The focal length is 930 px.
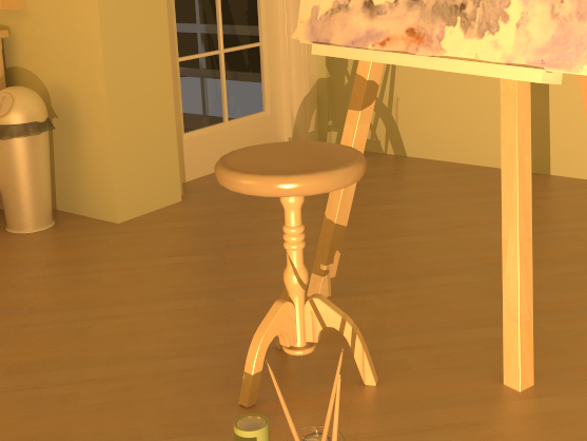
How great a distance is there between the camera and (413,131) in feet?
14.1

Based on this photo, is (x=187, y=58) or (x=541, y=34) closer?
(x=541, y=34)

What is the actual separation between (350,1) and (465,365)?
999 millimetres

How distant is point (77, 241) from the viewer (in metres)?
3.38

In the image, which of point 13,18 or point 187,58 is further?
point 187,58

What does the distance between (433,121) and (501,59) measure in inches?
83.5

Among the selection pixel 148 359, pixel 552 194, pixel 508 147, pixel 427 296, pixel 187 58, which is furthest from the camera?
pixel 187 58

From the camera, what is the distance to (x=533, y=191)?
371 cm

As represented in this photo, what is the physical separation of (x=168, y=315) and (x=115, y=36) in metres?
1.21

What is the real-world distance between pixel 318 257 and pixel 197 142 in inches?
59.8

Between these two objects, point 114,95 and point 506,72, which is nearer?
point 506,72

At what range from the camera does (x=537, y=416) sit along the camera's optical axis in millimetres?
2076

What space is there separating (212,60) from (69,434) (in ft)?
7.67

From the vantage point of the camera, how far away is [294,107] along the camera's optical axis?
4540 mm

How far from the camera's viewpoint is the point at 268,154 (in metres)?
2.22

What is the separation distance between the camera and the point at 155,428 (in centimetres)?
210

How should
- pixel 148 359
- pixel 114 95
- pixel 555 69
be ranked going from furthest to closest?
pixel 114 95 > pixel 148 359 > pixel 555 69

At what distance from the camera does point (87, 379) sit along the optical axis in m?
2.35

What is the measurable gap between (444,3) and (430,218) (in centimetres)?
132

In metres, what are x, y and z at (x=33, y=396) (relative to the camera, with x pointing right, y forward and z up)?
(-0.62, 2.28, -0.42)

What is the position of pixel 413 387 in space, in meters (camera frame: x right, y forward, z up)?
(0.28, 2.23, -0.39)

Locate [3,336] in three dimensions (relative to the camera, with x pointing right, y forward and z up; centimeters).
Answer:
(-80, 262, -32)

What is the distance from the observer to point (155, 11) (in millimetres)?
3525
